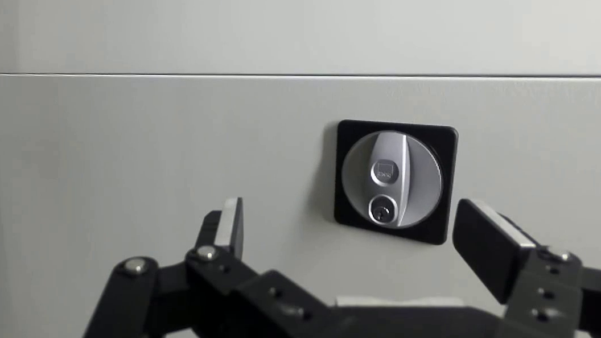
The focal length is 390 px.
Q1. Jaw opening for the black square plate in cm?
A1. 8.7

Q2. Camera-to-black square plate range in cm?
A2. 28.7

